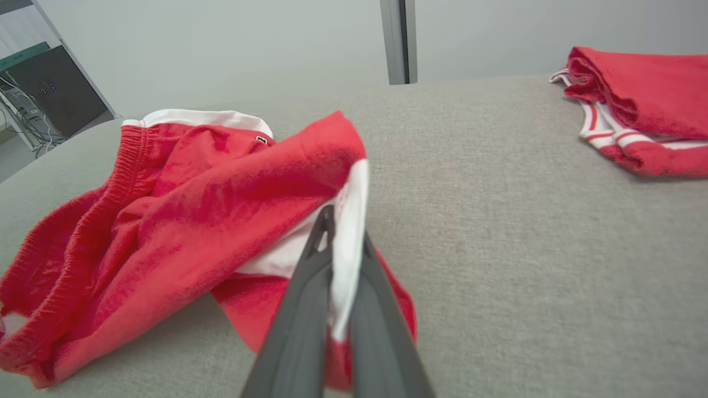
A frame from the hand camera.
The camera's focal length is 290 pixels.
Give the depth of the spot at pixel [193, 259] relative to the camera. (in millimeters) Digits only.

146

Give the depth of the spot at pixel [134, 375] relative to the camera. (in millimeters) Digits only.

150

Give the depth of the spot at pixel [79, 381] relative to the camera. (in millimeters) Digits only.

153

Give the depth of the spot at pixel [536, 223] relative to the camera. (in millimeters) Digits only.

173

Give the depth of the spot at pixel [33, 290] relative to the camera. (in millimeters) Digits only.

173

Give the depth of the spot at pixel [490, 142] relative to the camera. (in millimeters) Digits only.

236

